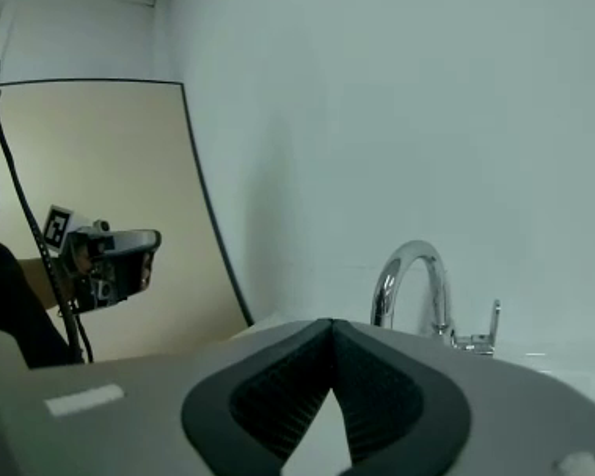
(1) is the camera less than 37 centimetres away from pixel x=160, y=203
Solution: nope
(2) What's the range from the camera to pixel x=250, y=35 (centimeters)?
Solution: 56.5 centimetres
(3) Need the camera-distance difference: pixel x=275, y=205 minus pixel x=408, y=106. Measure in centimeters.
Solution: 32.7 centimetres
